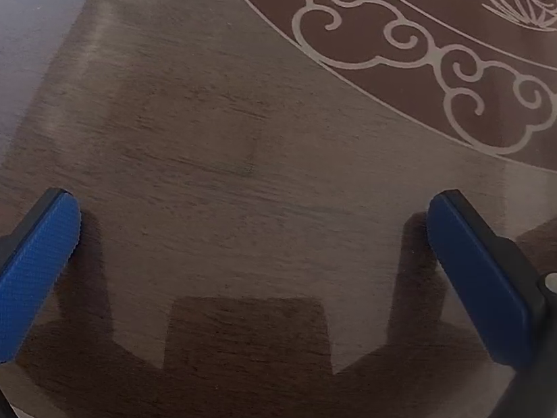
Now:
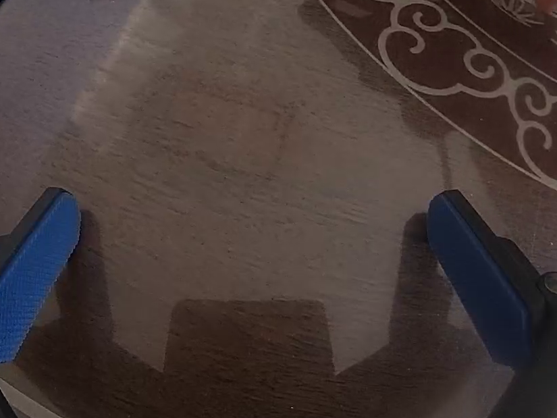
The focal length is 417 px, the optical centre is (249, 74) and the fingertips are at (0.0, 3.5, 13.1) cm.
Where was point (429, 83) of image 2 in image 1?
[346, 58]
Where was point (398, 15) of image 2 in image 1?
out of view
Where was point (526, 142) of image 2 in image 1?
[455, 109]
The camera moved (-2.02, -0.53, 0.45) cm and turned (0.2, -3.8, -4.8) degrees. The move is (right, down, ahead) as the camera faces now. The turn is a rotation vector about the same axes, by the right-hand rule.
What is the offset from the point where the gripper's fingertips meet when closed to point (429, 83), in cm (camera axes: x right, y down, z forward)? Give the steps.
In image 1: (346, 58)
Lens distortion: too large to triangulate
Depth by eye ≈ 14.1 cm
Right of the camera ≈ 6.5 cm
Down from the camera ≈ 0.3 cm
From the fingertips = (right, down, depth) − fingertips = (6.5, 0.3, 14.1) − (0.0, 3.5, 13.1) = (6.5, -3.2, 1.0) cm
Would the fingertips close on that exact spot? no
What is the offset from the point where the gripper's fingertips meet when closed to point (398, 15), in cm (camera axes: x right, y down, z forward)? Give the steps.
In image 1: out of view, so can't triangulate
Depth by eye ≈ 16.1 cm
Right of the camera ≈ 6.0 cm
Down from the camera ≈ -2.4 cm
From the fingertips = (right, down, depth) − fingertips = (6.0, -2.4, 16.1) − (0.0, 3.5, 13.1) = (6.0, -5.9, 3.0) cm
Would the fingertips close on that exact spot? no
